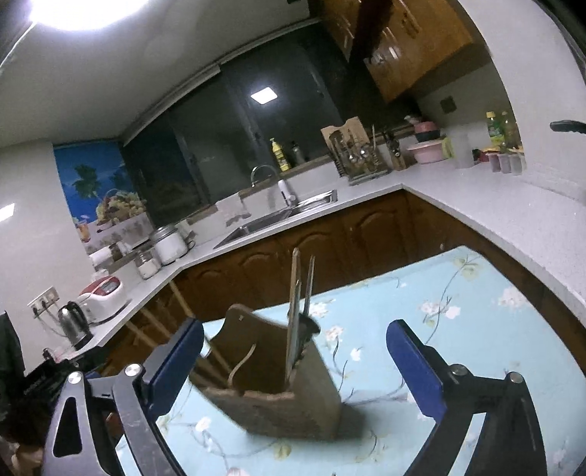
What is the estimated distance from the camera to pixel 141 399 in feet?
0.171

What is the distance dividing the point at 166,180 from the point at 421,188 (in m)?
2.176

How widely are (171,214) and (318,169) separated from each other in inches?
59.20

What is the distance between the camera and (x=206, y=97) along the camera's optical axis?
5.778 feet

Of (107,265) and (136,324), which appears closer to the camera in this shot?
(136,324)

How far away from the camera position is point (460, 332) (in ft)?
0.870

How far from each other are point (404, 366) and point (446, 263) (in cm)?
44.5

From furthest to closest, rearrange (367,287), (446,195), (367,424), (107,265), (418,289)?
(107,265) → (446,195) → (367,287) → (418,289) → (367,424)

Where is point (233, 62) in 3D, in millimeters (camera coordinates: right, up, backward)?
(-513, 1556, -1608)

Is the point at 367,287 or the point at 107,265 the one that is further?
the point at 107,265

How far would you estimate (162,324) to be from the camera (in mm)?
1144

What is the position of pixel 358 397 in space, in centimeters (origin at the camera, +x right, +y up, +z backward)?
(8.8, -21.2, -25.5)

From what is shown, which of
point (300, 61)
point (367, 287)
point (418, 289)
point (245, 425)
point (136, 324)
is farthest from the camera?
point (300, 61)

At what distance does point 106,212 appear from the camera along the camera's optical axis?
162.1 centimetres

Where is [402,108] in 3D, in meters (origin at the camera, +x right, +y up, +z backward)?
(0.839, 1.015, -1.494)

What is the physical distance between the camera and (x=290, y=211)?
156.7cm

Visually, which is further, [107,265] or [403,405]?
[107,265]

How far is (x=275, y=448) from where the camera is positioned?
0.217 m

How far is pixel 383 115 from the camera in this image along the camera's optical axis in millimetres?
1541

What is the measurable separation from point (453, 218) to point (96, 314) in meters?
1.673

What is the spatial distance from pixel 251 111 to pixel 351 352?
1.928 metres

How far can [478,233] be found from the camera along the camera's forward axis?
1.429 ft

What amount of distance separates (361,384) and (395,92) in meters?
1.534
